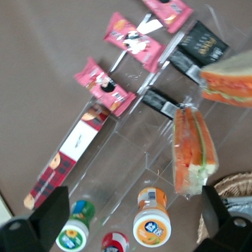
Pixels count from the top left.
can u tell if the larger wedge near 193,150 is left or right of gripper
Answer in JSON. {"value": "right"}
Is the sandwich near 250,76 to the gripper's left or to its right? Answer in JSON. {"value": "right"}
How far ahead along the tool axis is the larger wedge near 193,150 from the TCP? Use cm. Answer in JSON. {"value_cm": 14.7}
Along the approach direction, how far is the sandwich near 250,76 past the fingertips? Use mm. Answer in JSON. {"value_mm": 131}
